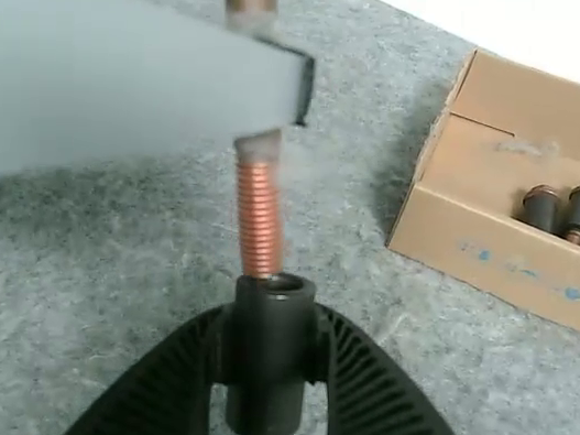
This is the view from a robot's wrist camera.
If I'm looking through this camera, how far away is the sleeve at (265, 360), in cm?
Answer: The depth is 10.9cm.
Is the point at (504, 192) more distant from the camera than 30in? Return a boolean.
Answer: False
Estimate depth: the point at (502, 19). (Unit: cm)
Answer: Roughly 42.7cm.
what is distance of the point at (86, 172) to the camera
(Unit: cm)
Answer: It's roughly 28.6cm from the lens.
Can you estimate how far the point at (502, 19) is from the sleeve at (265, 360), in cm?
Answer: Approximately 42.1cm.
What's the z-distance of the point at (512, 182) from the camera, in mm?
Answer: The camera is 324mm from the point at (512, 182).
